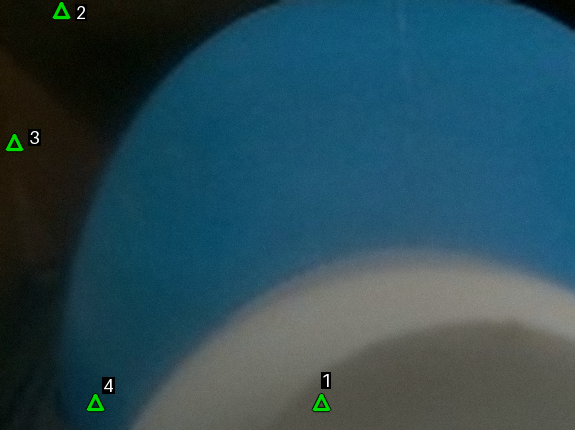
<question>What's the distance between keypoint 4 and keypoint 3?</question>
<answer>6.5 centimetres</answer>
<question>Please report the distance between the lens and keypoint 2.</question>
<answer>15.0 centimetres</answer>
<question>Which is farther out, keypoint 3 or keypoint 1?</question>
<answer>Keypoint 3</answer>
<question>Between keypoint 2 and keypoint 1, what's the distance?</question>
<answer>10.9 centimetres</answer>
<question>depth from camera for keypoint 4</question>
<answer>7.5 centimetres</answer>
